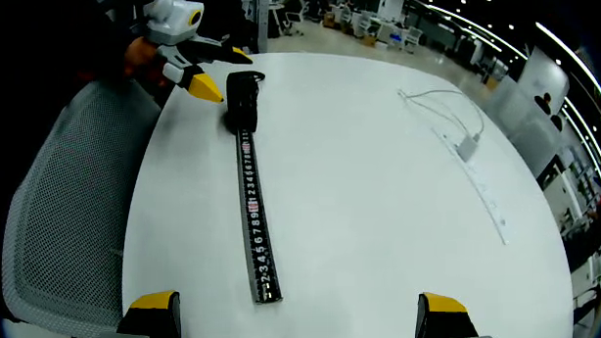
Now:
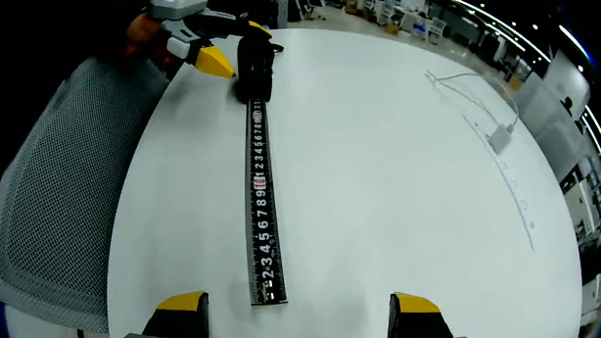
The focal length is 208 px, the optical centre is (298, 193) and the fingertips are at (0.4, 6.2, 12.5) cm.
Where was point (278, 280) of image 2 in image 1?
[274, 283]
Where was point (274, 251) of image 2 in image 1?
[269, 260]
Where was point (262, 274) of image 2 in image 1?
[261, 279]
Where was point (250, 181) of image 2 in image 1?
[245, 205]
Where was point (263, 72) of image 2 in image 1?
[249, 106]
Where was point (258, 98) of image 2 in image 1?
[246, 130]
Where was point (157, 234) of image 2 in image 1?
[165, 252]
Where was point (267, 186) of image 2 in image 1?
[259, 209]
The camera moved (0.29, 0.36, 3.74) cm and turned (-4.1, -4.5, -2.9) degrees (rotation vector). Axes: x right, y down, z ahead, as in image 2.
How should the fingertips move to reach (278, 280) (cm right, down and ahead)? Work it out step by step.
In image 1: (274, 283)
Lens distortion: too large to triangulate
Estimated depth ≈ 13.7 cm
Right of the camera ≈ -1.4 cm
Down from the camera ≈ 6.1 cm
Offset = (right, down, depth) − fingertips = (-1.4, 6.1, 13.7) − (0.4, 6.2, 12.5) = (-1.8, -0.1, 1.2) cm
Between the fingers? maybe
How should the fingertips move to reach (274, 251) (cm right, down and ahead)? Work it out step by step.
In image 1: (269, 260)
Lens distortion: too large to triangulate
Estimated depth ≈ 14.8 cm
Right of the camera = (x − centre x) × depth ÷ focal length = (274 − 298) × 14.8 ÷ 208 = -1.7 cm
Down from the camera = (y − centre y) × depth ÷ focal length = (251 − 193) × 14.8 ÷ 208 = 4.1 cm
Offset = (right, down, depth) − fingertips = (-1.7, 4.1, 14.8) − (0.4, 6.2, 12.5) = (-2.1, -2.1, 2.3) cm
Between the fingers? no
